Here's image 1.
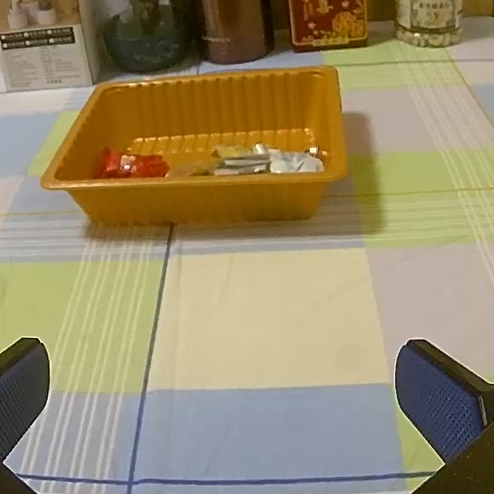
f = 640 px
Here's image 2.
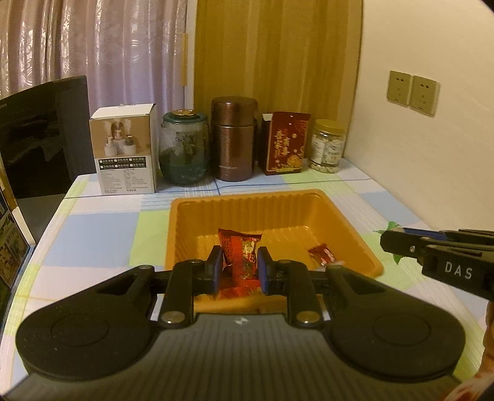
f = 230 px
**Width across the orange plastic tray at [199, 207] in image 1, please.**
approx. 272 mm

